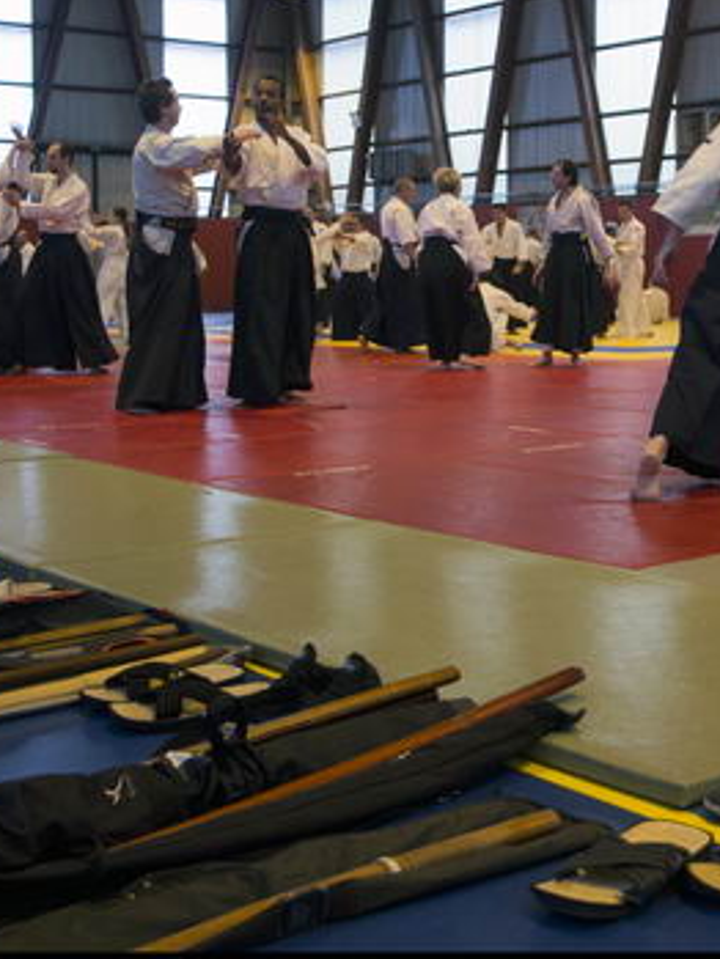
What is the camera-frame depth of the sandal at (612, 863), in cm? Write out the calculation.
Edge pixels: (556, 915), (698, 826)
Physical size across the view: about 20.7 cm
Size in the image = sqrt((698 - 556)^2 + (915 - 826)^2) = 168 px
Focal length: about 1420 px
Distance = focal length * physical size / size in the image = 1420 * 20.7 / 168 = 175.0 cm
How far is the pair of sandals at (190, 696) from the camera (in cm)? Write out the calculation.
Edge pixels: (86, 690), (265, 689)
Physical size across the view: about 31.4 cm
Size in the image = sqrt((265 - 86)^2 + (690 - 689)^2) = 179 px
Distance = focal length * physical size / size in the image = 1420 * 31.4 / 179 = 249.1 cm
